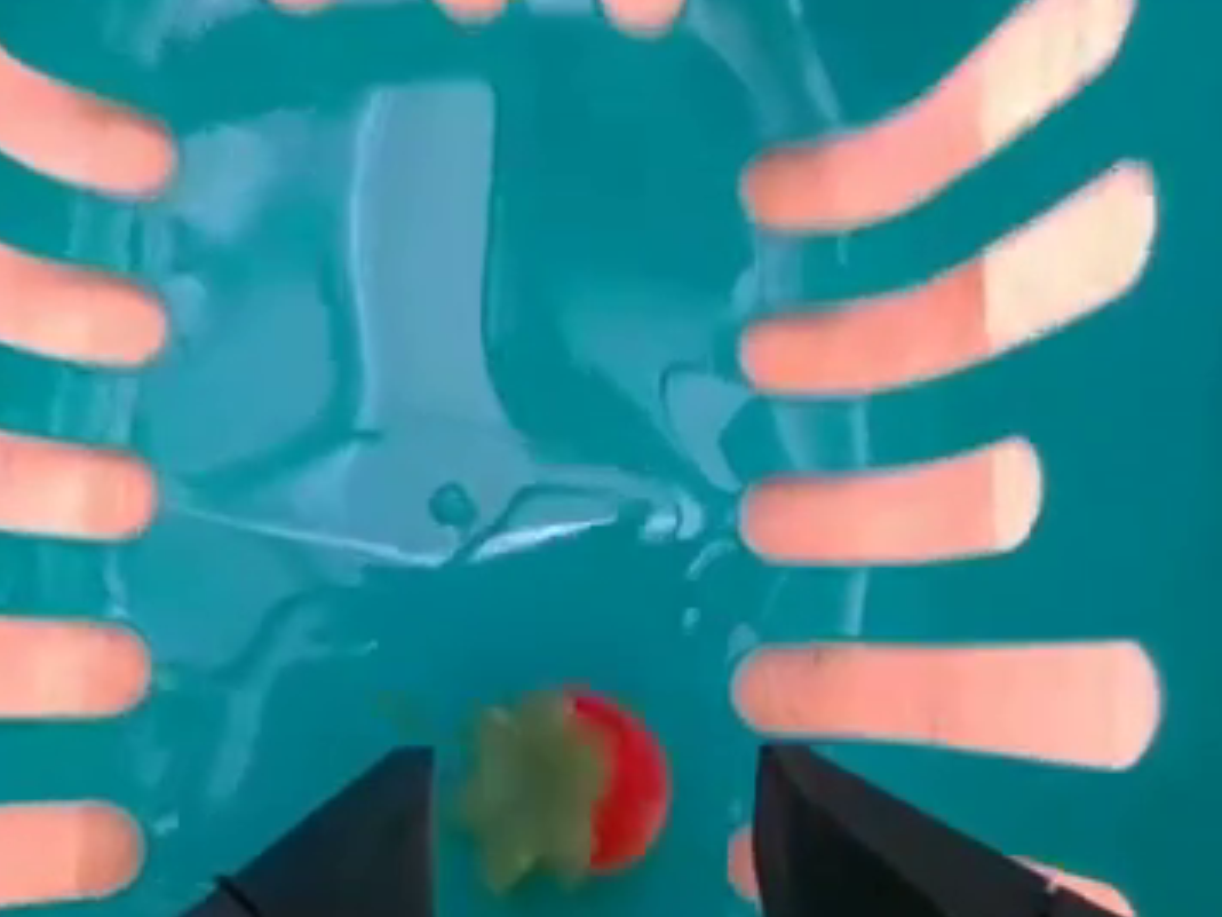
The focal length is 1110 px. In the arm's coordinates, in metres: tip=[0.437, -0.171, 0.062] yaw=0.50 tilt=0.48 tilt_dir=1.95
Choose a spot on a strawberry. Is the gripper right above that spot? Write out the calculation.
Strawberry: at (561, 791)
Where the gripper would land: (533, 769)
Error right in the image ~ 0.005 m
Error up in the image ~ -0.004 m
Image right, in the arm's axes = (cos(yaw), sin(yaw)) = (cos(0.50), sin(0.50)) = (0.878, 0.479)
Image up, in the arm's axes = (-sin(yaw), cos(yaw)) = (-0.479, 0.878)
Move = error right * image right + error up * image up = 0.005 * (0.878, 0.479) + (-0.004) * (-0.479, 0.878) = (0.006, -0.001) m
New position = tip + move = (0.437, -0.171) + (0.006, -0.001) = (0.443, -0.172) m
Distance to move = sqrt(0.006**2 + (-0.001)**2) = 0.006 m
Lined up (within 0.02 m)? 0.006 < 0.02, so yes
